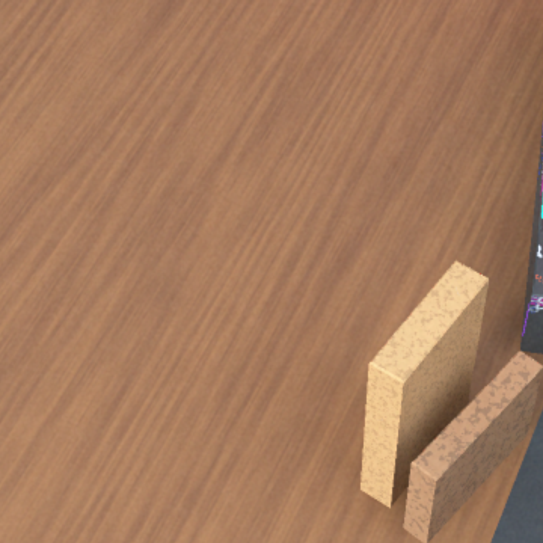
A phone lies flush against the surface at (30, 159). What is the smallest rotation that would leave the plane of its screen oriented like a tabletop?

0°

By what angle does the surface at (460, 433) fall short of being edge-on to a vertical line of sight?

90°

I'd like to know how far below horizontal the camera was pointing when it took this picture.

52°

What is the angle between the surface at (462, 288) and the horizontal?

0°

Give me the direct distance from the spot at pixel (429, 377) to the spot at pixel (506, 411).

42mm

